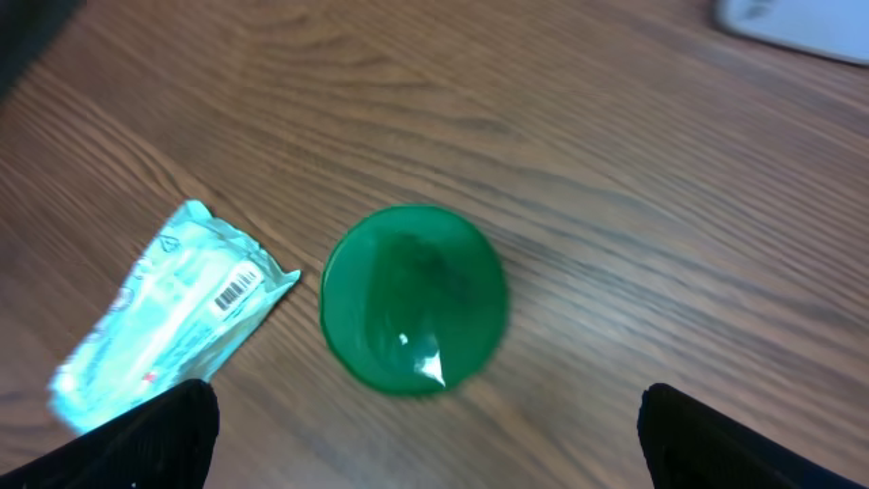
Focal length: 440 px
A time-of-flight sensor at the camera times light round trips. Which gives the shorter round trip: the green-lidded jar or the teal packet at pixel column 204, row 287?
The green-lidded jar

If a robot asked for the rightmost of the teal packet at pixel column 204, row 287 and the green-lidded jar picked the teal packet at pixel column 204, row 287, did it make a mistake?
Yes

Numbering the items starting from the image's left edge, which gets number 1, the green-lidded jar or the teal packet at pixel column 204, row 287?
The teal packet

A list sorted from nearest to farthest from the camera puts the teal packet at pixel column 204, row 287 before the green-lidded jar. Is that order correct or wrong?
Wrong

